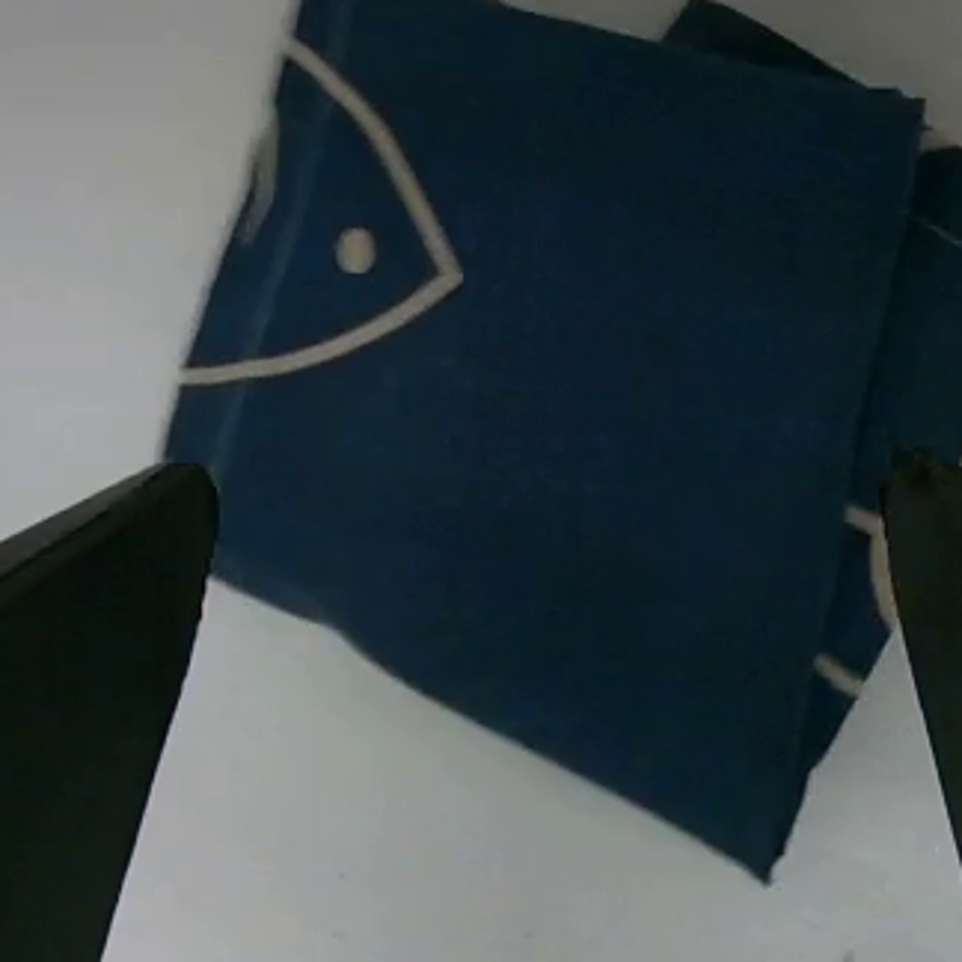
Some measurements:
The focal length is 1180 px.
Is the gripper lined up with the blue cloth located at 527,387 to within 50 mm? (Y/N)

N

